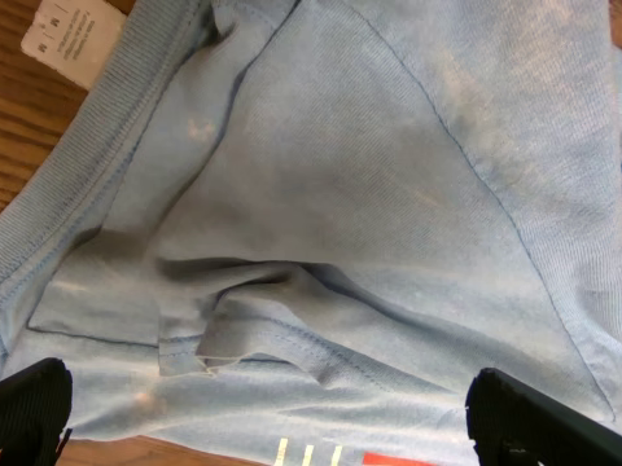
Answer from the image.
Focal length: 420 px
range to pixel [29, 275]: 16.0 centimetres
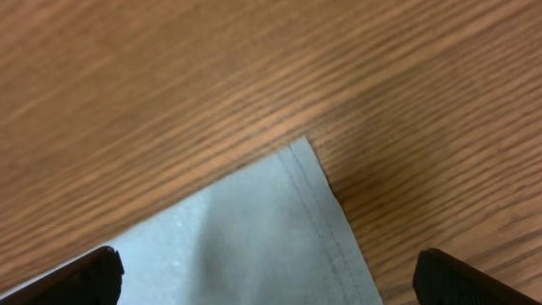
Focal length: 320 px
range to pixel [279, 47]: 16.0 centimetres
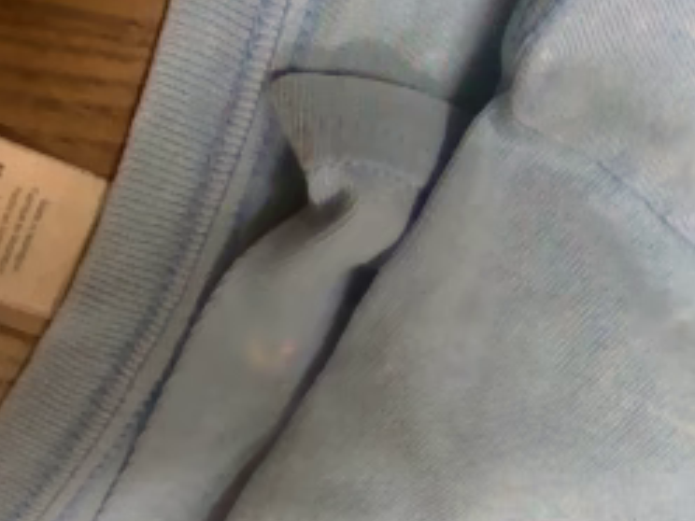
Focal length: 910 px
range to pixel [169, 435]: 15.7 centimetres
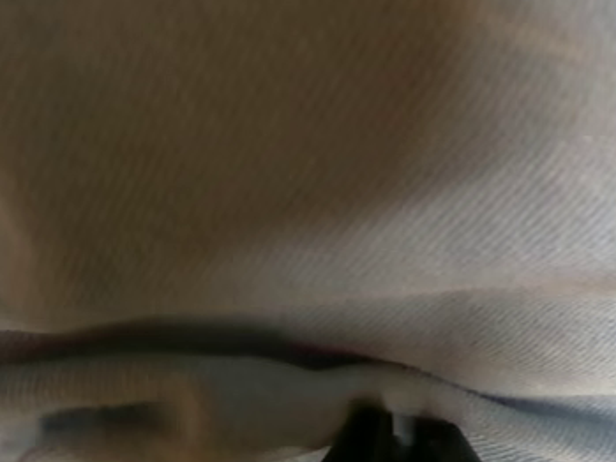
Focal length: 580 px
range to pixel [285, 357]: 8.6 centimetres
